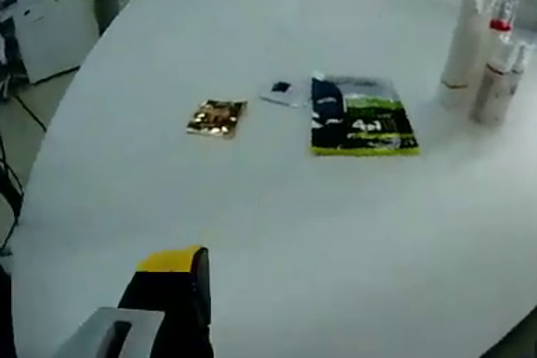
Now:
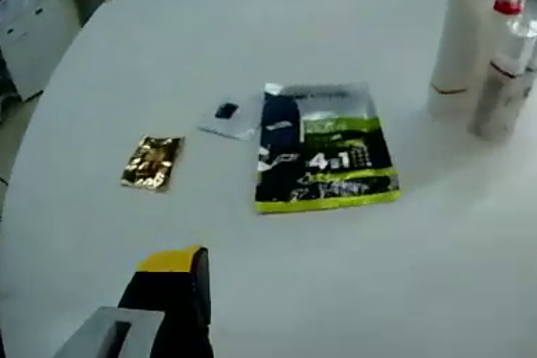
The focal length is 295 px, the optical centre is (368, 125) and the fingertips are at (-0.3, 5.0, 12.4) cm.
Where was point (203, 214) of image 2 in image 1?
[267, 156]
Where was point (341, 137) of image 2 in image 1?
[374, 111]
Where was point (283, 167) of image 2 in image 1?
[332, 126]
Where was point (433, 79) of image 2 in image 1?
[443, 77]
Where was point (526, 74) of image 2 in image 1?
[512, 74]
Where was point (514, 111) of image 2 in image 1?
[503, 104]
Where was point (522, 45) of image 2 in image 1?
[510, 51]
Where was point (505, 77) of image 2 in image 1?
[496, 74]
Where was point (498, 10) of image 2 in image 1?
[494, 27]
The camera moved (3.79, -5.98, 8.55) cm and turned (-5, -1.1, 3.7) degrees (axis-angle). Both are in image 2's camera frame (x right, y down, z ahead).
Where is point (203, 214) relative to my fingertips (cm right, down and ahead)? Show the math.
In image 1: (267, 156)
Lens distortion: too large to triangulate
Depth ≈ 20.1 cm
Right of the camera ≈ -13.2 cm
Down from the camera ≈ 7.2 cm
Offset = (right, down, depth) - fingertips = (-13.2, 7.2, 20.1) - (-0.3, 5.0, 12.4) = (-12.9, 2.2, 7.7) cm
Between the fingers? no
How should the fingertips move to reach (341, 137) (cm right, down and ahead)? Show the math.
In image 1: (374, 111)
Lens distortion: small
With the camera's turn undone = (374, 111) rotated by (5, 1.1, -3.7) degrees = (378, 84)
Parallax in y = 84 - 137 = -53 px
Pixels from centre = 84 - 125 = -41 px
Depth = (focal length · move down - pixels from centre · move ahead) / parallax = (295 · (-5.98) - (-41) · 8.55) / (-53) = (-1764.1 - (-350.55)) / (-53) = -1413.55 / (-53) = 26.7 cm
Right of the camera = (x - centre x) · depth / focal length = (341 - 368) · 26.7 / 295 = -2.4 cm
Down from the camera = (y - centre y) · depth / focal length = (137 - 125) · 26.7 / 295 = 1.1 cm
Offset = (right, down, depth) - fingertips = (-2.4, 1.1, 26.7) - (-0.3, 5.0, 12.4) = (-2.1, -3.9, 14.3) cm
Between the fingers? no
